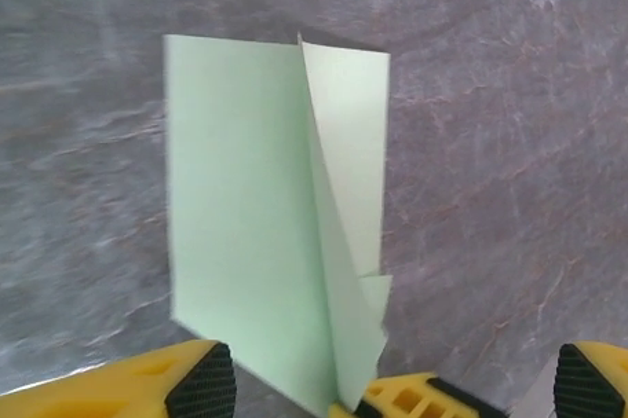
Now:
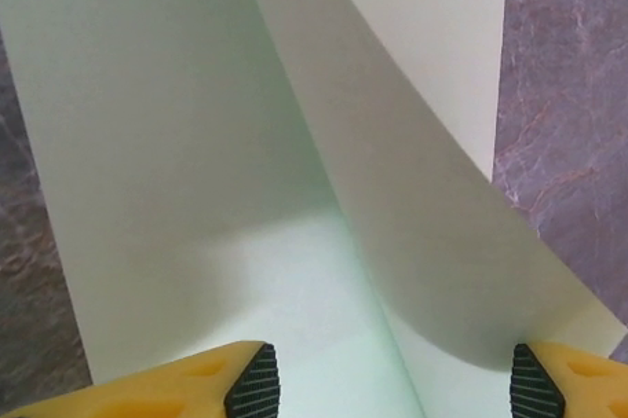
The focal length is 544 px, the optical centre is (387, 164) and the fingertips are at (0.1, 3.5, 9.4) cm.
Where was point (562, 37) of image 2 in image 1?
[425, 126]
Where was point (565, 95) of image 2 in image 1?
[431, 159]
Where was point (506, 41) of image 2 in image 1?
[390, 128]
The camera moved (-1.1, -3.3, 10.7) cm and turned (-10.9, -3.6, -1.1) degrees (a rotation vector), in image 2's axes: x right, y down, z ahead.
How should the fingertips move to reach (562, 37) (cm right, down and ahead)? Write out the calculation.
In image 1: (425, 126)
Lens distortion: small
With the camera's turn undone = (425, 126) rotated by (10.9, 3.6, 1.1) degrees = (463, 20)
Shift in x = 463 − 562 = -99 px
Pixels from centre = 463 − 387 = 76 px
Depth = (focal length × move right − pixels from centre × move ahead) ÷ shift = (544 × (-1.1) − 76 × 10.7) ÷ (-99) = (-598.4 − 813.2) ÷ (-99) = -1411.6 ÷ (-99) = 14.3 cm
Right of the camera = (x − centre x) × depth ÷ focal length = (562 − 387) × 14.3 ÷ 544 = 4.6 cm
Down from the camera = (y − centre y) × depth ÷ focal length = (37 − 164) × 14.3 ÷ 544 = -3.3 cm
From the fingertips = (right, down, depth) − fingertips = (4.6, -3.3, 14.3) − (0.1, 3.5, 9.4) = (4.5, -6.8, 4.9) cm
Between the fingers? no
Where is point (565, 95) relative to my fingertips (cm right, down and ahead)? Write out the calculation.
In image 1: (431, 159)
Lens distortion: small
With the camera's turn undone = (431, 159) rotated by (10.9, 3.6, 1.1) degrees = (468, 55)
Shift in x = 468 − 565 = -97 px
Pixels from centre = 468 − 387 = 81 px
Depth = (focal length × move right − pixels from centre × move ahead) ÷ shift = (544 × (-1.1) − 81 × 10.7) ÷ (-97) = (-598.4 − 866.7) ÷ (-97) = -1465.1 ÷ (-97) = 15.1 cm
Right of the camera = (x − centre x) × depth ÷ focal length = (565 − 387) × 15.1 ÷ 544 = 4.9 cm
Down from the camera = (y − centre y) × depth ÷ focal length = (95 − 164) × 15.1 ÷ 544 = -1.9 cm
From the fingertips = (right, down, depth) − fingertips = (4.9, -1.9, 15.1) − (0.1, 3.5, 9.4) = (4.8, -5.4, 5.7) cm
Between the fingers? no
